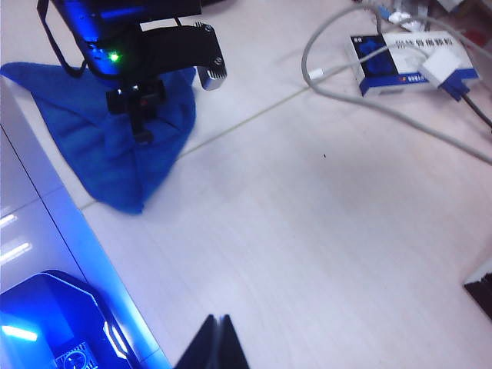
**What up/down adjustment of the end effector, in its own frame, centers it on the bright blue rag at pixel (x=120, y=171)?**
It's 4.6 in down in the gripper's frame.

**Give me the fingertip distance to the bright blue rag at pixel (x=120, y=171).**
About 13.5 in straight-line.

